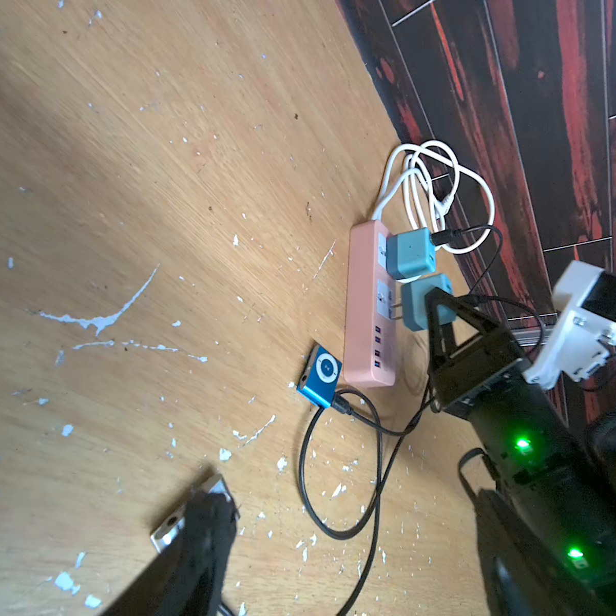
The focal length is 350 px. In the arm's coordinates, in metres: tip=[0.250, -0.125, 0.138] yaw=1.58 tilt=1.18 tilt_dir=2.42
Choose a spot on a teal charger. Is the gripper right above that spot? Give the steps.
Teal charger: at (412, 260)
Where the gripper would land: (111, 473)
Offset right in the picture: about 0.204 m
Offset up in the picture: about 0.161 m
Picture right, in the arm's axes = (cos(yaw), sin(yaw)) = (cos(1.58), sin(1.58)) = (-0.009, 1.000)
Picture up, in the arm's axes = (-sin(yaw), cos(yaw)) = (-1.000, -0.009)
Move = offset right * picture right + offset up * picture up = 0.204 * (-0.009, 1.000) + 0.161 * (-1.000, -0.009) = (-0.163, 0.203) m
Target = tip + move = (0.250, -0.125) + (-0.163, 0.203) = (0.087, 0.078) m
Length of the move = sqrt((-0.163)^2 + 0.203^2) = 0.260 m
Lined up (within 0.02 m)? 0.260 >= 0.02, so no
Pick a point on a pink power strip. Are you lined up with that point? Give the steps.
Pink power strip: at (367, 360)
Where the gripper would land: (111, 473)
Offset right in the picture: about 0.180 m
Offset up in the picture: about 0.069 m
Picture right, in the arm's axes = (cos(yaw), sin(yaw)) = (cos(1.58), sin(1.58)) = (-0.009, 1.000)
Picture up, in the arm's axes = (-sin(yaw), cos(yaw)) = (-1.000, -0.009)
Move = offset right * picture right + offset up * picture up = 0.180 * (-0.009, 1.000) + 0.069 * (-1.000, -0.009) = (-0.071, 0.179) m
Target = tip + move = (0.250, -0.125) + (-0.071, 0.179) = (0.179, 0.054) m
Length of the move = sqrt((-0.071)^2 + 0.179^2) = 0.193 m
Lined up (within 0.02 m)? 0.193 >= 0.02, so no
